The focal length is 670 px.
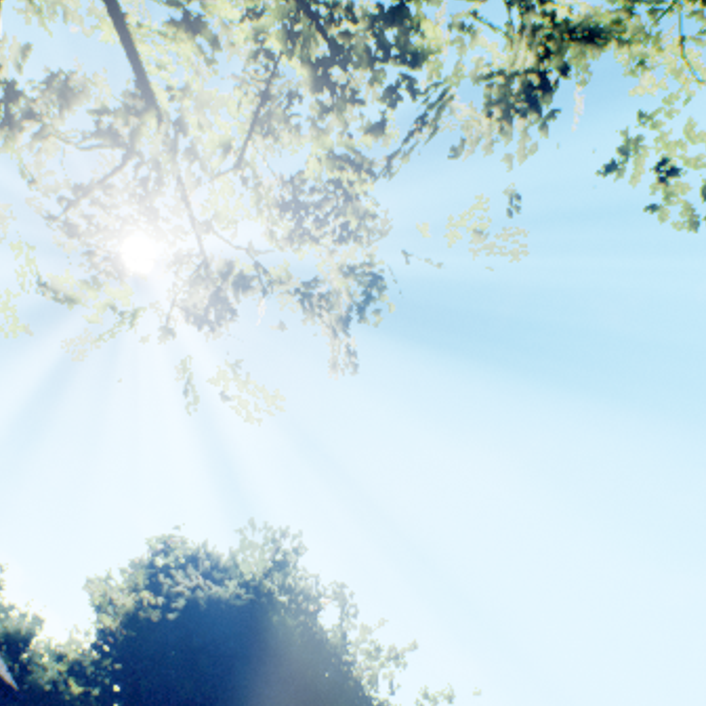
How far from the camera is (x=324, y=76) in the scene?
18.9ft

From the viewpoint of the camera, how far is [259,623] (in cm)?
4764

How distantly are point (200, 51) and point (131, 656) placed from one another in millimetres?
53318

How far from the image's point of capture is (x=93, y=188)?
7.54 m

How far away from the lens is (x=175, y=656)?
45656 mm

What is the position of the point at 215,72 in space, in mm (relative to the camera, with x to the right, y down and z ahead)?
(-1630, -3153, 8212)

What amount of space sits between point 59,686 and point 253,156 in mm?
65274

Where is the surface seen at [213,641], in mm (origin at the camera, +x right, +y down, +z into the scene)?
(-10089, 20905, 45256)

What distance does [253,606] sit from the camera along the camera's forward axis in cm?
4889

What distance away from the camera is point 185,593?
45677 mm

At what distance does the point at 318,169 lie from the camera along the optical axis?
6.63 m

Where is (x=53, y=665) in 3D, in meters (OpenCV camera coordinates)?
(-29.14, 30.44, 59.91)

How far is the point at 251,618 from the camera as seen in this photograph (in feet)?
153

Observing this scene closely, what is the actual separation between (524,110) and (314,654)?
4914 centimetres

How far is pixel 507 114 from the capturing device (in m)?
5.68
